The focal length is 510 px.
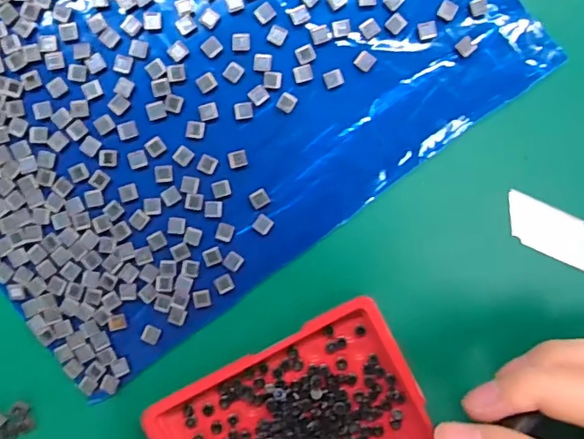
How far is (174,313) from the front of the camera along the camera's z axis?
200 millimetres

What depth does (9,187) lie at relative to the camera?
0.195 meters

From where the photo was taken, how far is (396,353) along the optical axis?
19.9 cm

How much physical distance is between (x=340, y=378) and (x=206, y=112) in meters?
0.117

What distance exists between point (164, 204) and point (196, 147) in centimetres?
2.5

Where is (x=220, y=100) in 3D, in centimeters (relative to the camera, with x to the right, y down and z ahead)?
(-2.8, -4.6, 19.5)

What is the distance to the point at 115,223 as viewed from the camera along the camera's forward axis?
0.198 meters

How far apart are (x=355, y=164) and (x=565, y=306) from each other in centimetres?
10.4

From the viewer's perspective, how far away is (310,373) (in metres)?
0.205

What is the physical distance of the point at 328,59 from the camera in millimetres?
194

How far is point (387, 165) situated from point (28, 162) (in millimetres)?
139

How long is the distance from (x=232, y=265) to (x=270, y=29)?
92 mm

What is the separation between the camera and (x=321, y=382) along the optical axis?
0.673 ft

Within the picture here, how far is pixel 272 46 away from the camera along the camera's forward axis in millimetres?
193

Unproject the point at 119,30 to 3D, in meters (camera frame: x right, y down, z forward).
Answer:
(-0.066, -0.072, 0.191)

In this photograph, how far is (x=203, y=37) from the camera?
19.2cm

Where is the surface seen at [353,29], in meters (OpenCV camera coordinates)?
(0.024, -0.074, 0.194)

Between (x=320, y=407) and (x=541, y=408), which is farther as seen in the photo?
(x=320, y=407)

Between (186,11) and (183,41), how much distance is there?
1.2 centimetres
